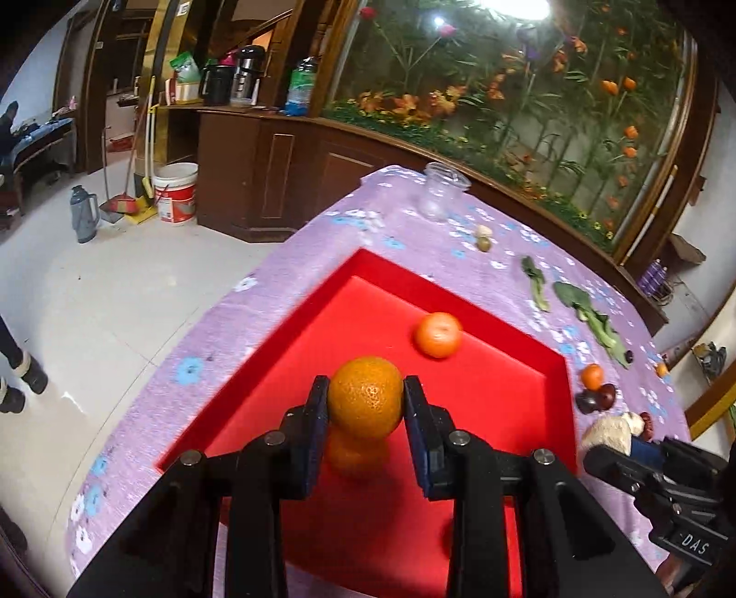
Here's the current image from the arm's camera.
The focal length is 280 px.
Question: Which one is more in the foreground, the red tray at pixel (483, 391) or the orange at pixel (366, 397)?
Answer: The orange.

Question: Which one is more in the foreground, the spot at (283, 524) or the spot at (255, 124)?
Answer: The spot at (283, 524).

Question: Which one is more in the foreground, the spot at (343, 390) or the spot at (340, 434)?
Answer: The spot at (343, 390).

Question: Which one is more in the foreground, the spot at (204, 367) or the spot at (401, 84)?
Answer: The spot at (204, 367).

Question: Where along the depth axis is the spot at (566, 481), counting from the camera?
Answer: 0.051 metres.

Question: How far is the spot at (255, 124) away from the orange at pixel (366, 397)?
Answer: 1.396 metres.

